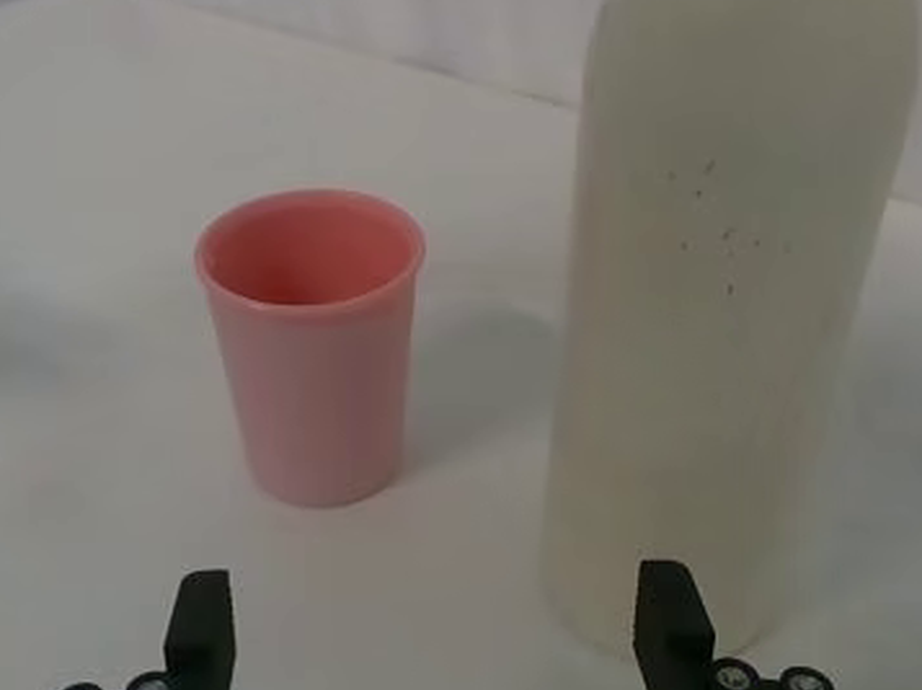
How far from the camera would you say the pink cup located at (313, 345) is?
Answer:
28.1 cm
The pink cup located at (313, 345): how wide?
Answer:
5.6 cm
